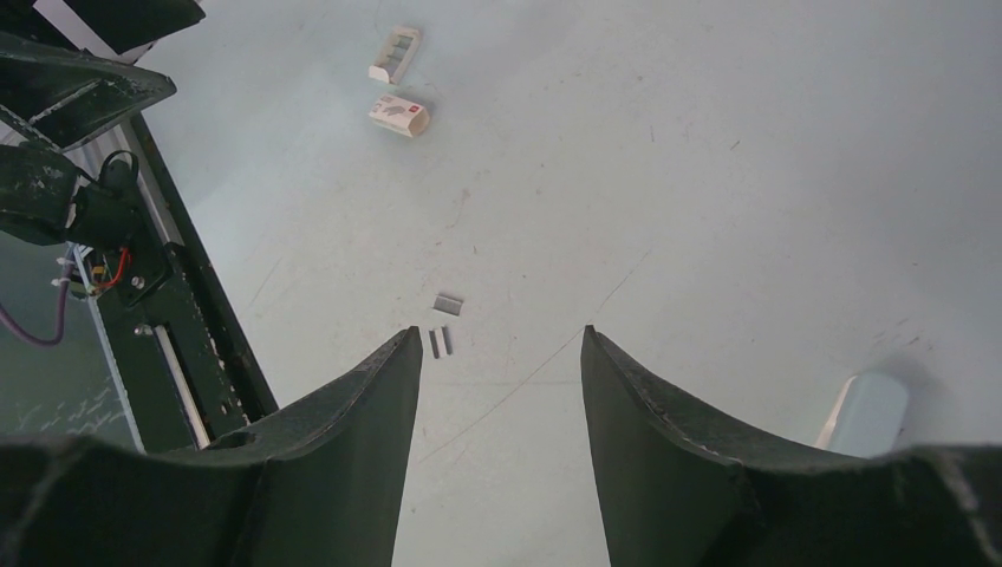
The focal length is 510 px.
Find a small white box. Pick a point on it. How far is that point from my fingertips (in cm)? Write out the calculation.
Where the fingertips would meet: pixel (499, 341), depth ≈ 14.9 cm
Small white box: pixel (398, 115), depth ≈ 49.6 cm
Ahead = object depth - fingertip depth = 49.6 - 14.9 = 34.7 cm
Right of the fingertips ≈ -10.2 cm
Down from the fingertips ≈ -18.1 cm
Total distance = √(ahead² + right² + down²) = √(34.7² + (-10.2)² + (-18.1)²) = 40.4 cm
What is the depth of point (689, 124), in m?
0.427
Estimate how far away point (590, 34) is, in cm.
47.7
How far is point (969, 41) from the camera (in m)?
0.375
